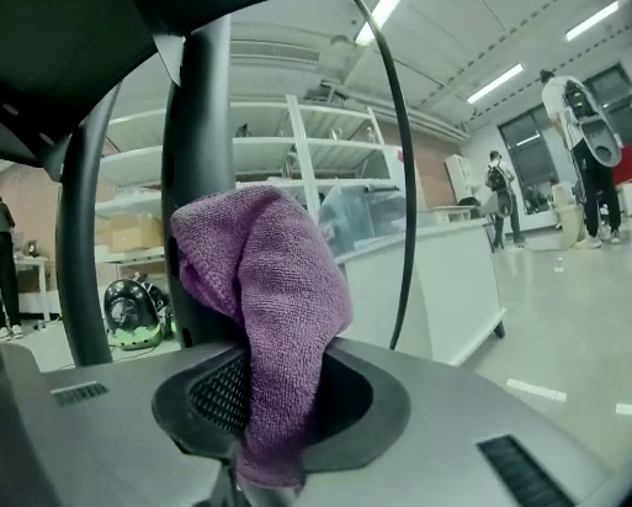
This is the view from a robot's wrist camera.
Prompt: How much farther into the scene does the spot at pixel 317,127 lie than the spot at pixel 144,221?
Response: The spot at pixel 317,127 is farther by 39.4 in.

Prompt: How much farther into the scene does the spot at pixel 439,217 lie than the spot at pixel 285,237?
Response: The spot at pixel 439,217 is farther by 88.6 in.

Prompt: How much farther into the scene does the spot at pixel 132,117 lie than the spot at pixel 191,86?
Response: The spot at pixel 132,117 is farther by 32.9 in.

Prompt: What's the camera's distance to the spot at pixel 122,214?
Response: That's 32.2 in.

